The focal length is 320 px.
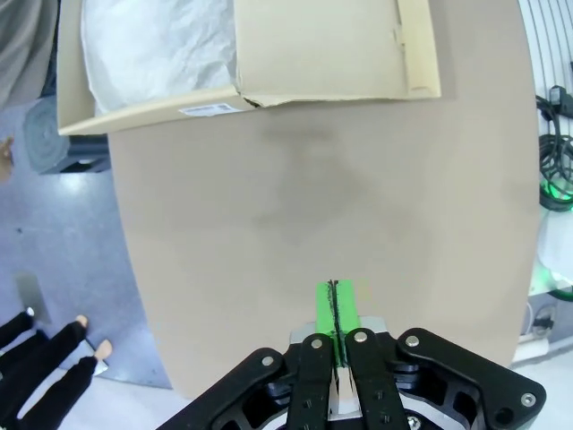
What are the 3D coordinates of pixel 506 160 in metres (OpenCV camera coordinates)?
(0.290, -0.080, 0.362)

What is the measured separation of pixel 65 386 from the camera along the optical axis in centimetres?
126.6

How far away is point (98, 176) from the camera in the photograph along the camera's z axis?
139.6 centimetres

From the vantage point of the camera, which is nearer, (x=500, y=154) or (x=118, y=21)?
(x=118, y=21)

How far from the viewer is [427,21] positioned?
295mm

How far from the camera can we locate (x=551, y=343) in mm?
1301

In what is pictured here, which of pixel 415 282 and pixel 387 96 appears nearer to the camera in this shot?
pixel 387 96

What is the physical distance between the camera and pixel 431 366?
89mm

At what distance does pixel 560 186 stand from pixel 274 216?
0.528m

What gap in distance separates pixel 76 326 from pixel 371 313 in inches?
73.74

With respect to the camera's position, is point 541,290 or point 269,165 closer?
point 269,165

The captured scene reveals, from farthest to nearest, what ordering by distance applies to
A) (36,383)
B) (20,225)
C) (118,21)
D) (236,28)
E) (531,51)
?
(20,225) → (36,383) → (531,51) → (118,21) → (236,28)

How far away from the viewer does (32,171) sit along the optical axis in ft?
4.754

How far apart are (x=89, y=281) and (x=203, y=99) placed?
1.715 m

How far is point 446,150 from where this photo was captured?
1.207ft

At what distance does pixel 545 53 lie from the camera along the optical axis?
1.380 feet

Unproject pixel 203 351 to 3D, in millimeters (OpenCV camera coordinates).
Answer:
(-132, 204, 467)

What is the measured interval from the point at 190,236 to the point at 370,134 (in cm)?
26.6

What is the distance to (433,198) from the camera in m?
0.383

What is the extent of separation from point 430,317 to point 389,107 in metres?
0.293

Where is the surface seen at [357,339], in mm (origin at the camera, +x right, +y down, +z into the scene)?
(24, 41, 106)

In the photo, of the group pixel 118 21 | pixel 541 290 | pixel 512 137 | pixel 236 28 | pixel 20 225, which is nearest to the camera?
pixel 236 28

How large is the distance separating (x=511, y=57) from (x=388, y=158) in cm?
23.7
